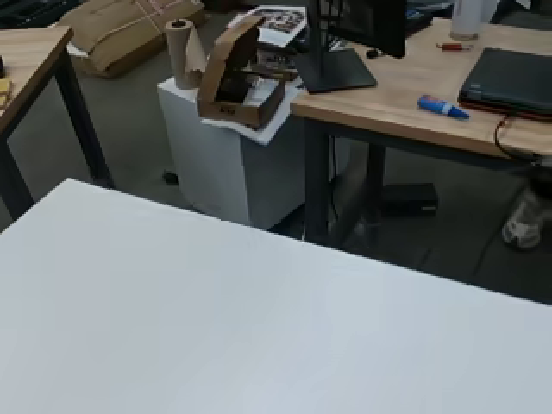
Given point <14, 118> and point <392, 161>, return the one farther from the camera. It's point <392, 161>.
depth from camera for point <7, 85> 1.35 m, roughly.
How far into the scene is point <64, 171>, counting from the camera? I'd say 2.37 m.
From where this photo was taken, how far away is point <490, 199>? It's roughly 2.12 m from the lens.
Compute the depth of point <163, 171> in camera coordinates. 2.34 m or so.
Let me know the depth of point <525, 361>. I'd say 0.53 m.
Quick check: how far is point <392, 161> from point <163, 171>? It's about 1.03 m.
